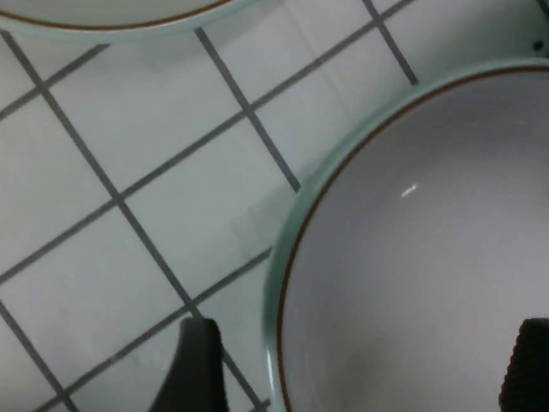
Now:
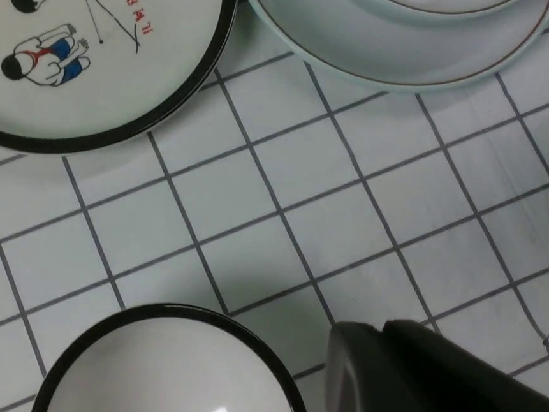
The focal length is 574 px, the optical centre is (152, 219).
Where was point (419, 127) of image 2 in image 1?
[207, 78]
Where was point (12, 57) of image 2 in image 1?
out of view
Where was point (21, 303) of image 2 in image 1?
out of view
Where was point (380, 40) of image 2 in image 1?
out of view
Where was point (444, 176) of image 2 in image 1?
[256, 164]
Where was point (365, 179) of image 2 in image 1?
[122, 198]
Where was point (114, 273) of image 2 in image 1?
out of view
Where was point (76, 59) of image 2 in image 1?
out of view
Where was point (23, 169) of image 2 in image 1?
out of view
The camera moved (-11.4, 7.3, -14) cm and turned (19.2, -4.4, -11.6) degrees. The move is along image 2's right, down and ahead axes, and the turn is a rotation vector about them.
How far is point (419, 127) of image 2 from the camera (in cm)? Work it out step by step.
Same point in image 1: (207, 78)
Lens distortion: small
Corrected for the turn = (207, 78) rotated by (-19.2, 4.4, 11.6) degrees = (258, 290)
Disparity in y = 290 − 127 = 163 px
Pixels from centre = 290 − 219 = 71 px
Depth = (focal length × move down − pixels from centre × move ahead) ÷ disparity = (574 × 7.3 − 71 × (-14)) ÷ 163 = (4190.2 − (-994)) ÷ 163 = 5184.2 ÷ 163 = 31.8 cm
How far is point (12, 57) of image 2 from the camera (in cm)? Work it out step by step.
Same point in image 1: out of view, so can't triangulate
Estimated depth ≈ 31.0 cm
